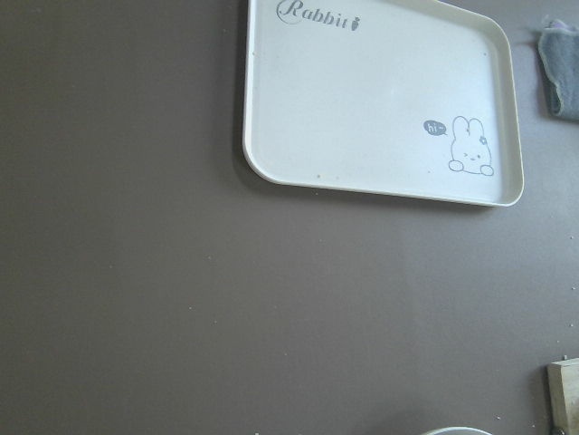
Query: Can you see whether the spot at pixel (405, 111) or the spot at pixel (191, 68) is farther from the camera?
Result: spot at pixel (405, 111)
Query: Given the spot at pixel (483, 383) and the spot at pixel (282, 387), return the one closer to the camera.
Result: spot at pixel (282, 387)
Query: For this image, determine the depth of the spot at pixel (529, 17). Use cm.
Result: 51.8
Query: From the camera, how far is the spot at pixel (147, 122) (cm)?
Result: 32.4
Query: What depth would a depth sensor at the camera report for the spot at pixel (232, 170) (cm)?
Result: 34.2
